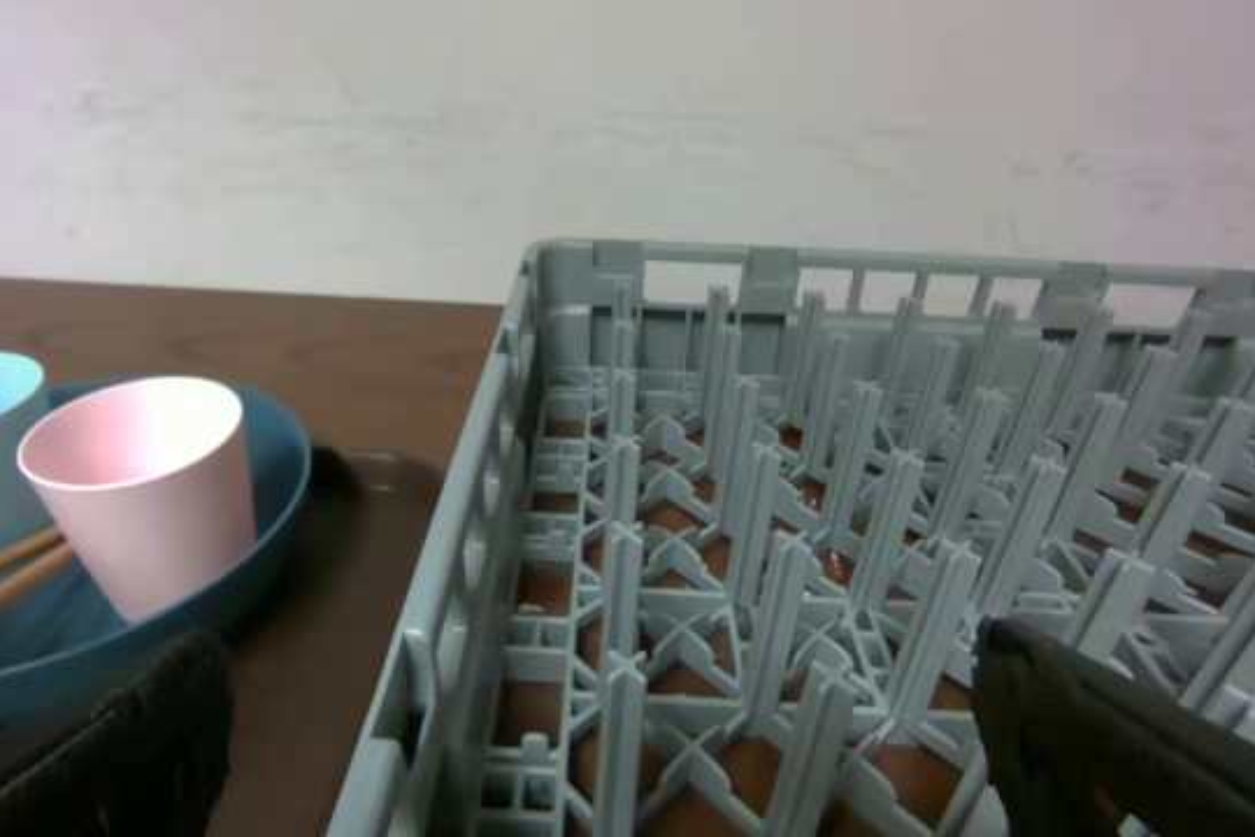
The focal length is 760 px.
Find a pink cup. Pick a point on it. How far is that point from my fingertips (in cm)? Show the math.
Where the fingertips would meet: pixel (584, 692), depth ≈ 9.5 cm
Pink cup: pixel (177, 519), depth ≈ 26.9 cm
Forward = object depth − fingertip depth = 26.9 − 9.5 = 17.4 cm
Right of the fingertips ≈ -14.6 cm
Down from the fingertips ≈ 0.2 cm
Distance = √(forward² + right² + down²) = √(17.4² + (-14.6)² + 0.2²) = 22.7 cm
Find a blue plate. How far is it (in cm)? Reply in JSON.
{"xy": [17, 682], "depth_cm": 23.6}
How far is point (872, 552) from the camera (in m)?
0.312
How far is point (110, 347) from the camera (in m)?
0.532
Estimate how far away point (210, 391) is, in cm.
30.2
